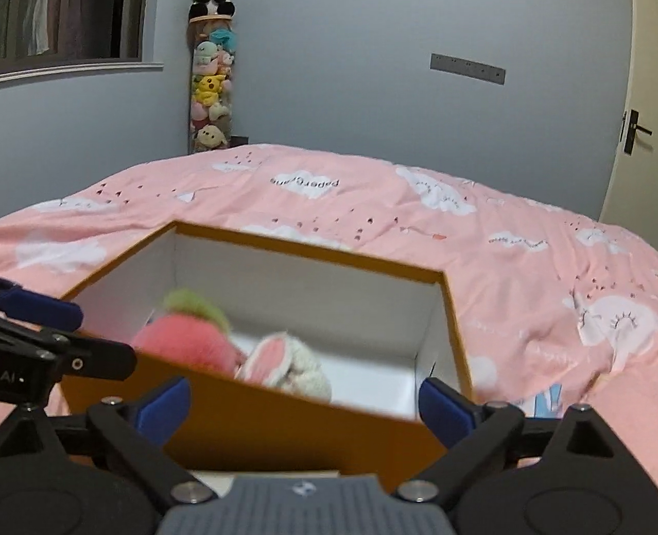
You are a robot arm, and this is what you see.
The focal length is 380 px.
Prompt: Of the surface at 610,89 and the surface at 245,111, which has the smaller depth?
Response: the surface at 610,89

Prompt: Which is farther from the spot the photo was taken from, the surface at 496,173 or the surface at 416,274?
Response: the surface at 496,173

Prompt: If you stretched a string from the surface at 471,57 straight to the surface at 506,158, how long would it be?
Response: 0.61 m

